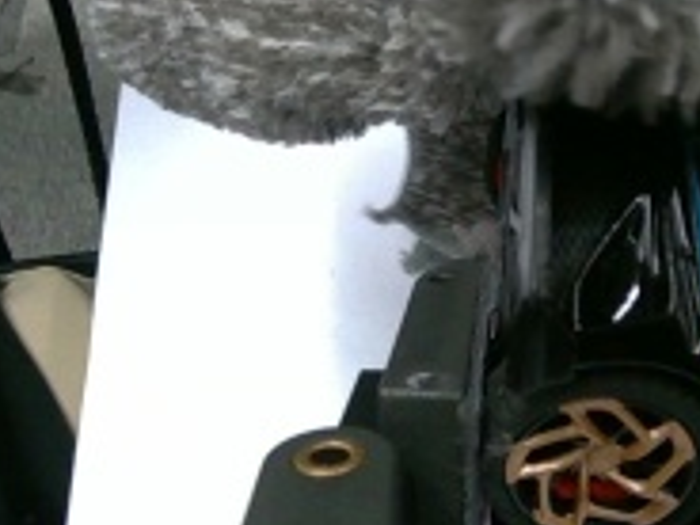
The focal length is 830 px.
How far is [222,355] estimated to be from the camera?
237 millimetres

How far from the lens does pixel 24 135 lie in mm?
1285

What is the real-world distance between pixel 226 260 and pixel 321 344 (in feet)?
0.14

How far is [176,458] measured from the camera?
221mm

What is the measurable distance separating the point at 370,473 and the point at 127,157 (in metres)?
0.24

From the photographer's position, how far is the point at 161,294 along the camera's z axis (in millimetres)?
252

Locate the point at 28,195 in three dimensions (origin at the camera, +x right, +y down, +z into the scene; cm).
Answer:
(-42.0, -8.9, 121.3)

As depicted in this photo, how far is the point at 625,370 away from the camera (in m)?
0.08

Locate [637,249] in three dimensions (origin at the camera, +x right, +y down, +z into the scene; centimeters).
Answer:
(2.9, -0.1, 7.9)

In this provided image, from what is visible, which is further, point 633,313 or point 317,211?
point 317,211

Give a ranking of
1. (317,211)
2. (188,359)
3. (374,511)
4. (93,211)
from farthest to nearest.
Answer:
(93,211), (317,211), (188,359), (374,511)

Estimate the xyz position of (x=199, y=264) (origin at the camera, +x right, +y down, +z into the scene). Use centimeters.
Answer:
(-4.2, 0.1, 25.7)

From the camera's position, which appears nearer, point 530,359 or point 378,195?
point 530,359

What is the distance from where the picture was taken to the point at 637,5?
0.07 m

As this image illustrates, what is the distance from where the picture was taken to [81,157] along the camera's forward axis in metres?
1.24

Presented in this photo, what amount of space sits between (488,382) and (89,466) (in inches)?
6.55

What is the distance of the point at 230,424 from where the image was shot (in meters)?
0.23

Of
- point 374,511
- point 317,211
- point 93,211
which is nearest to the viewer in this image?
point 374,511

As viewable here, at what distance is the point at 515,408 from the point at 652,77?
0.119 feet

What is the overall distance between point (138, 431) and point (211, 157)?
0.311 ft

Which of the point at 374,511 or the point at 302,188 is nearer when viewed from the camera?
the point at 374,511

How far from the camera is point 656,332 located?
0.08 meters

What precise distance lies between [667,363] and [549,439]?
1.4 centimetres
